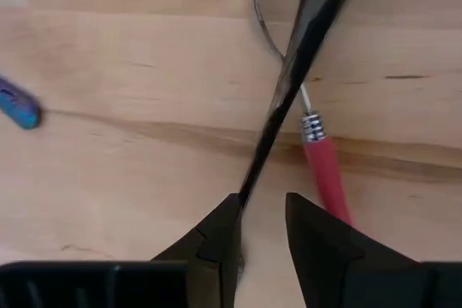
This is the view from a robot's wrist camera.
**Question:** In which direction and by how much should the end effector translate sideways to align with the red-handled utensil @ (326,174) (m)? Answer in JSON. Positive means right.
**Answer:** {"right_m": 0.022}

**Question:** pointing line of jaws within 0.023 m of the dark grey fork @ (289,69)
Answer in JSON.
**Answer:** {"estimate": false}

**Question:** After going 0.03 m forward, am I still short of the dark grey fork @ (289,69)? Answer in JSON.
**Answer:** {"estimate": false}

